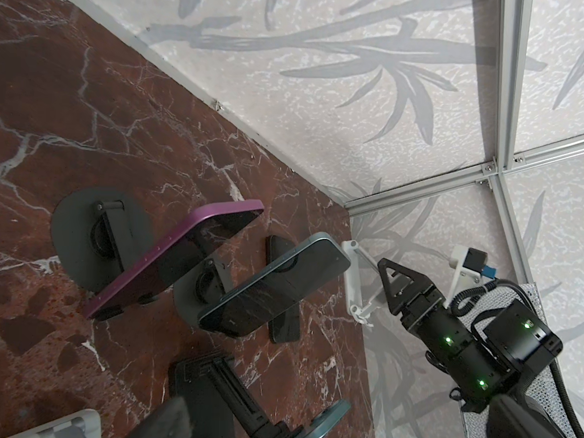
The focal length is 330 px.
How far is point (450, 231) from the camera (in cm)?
80.9
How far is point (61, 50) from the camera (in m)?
0.283
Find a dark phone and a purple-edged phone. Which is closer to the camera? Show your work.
Dark phone: pixel (301, 270), depth ~ 31.4 cm
Purple-edged phone: pixel (215, 220), depth ~ 21.7 cm
Depths: 21.7 < 31.4
Closer to the camera: purple-edged phone
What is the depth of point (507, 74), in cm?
46.7
